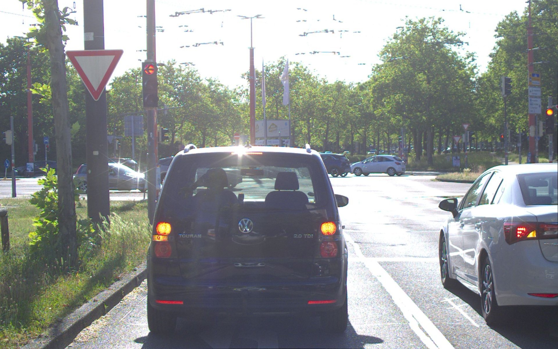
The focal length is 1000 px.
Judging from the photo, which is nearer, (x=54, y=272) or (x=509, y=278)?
(x=509, y=278)

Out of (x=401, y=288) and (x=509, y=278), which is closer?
(x=509, y=278)

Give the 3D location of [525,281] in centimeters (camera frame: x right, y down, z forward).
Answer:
(207, 92, 830)

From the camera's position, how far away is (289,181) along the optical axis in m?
8.06

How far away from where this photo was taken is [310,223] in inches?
319

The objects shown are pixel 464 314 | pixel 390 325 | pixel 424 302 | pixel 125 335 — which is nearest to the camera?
pixel 125 335

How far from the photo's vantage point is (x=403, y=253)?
52.9 feet

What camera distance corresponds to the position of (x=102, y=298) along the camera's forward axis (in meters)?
9.98

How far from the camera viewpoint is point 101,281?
36.2 ft

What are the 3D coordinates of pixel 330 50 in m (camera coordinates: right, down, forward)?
(1.98, -4.40, 36.60)

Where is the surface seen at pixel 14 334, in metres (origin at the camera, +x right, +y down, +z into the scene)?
(-2.00, 1.23, 7.58)

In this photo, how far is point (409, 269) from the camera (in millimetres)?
13823

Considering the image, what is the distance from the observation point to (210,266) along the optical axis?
26.1 feet

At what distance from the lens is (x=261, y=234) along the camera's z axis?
799cm

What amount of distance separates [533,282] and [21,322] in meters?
4.18

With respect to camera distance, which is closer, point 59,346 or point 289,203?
point 59,346

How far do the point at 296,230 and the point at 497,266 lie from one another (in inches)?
79.0

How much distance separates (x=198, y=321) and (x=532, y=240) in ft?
9.51

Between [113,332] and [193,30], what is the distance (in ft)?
108

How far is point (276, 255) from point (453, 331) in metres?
1.89

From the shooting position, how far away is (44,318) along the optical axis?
8375 millimetres

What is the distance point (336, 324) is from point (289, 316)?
487 millimetres

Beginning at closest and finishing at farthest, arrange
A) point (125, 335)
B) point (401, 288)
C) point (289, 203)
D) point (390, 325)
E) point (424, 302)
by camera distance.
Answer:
point (289, 203)
point (125, 335)
point (390, 325)
point (424, 302)
point (401, 288)
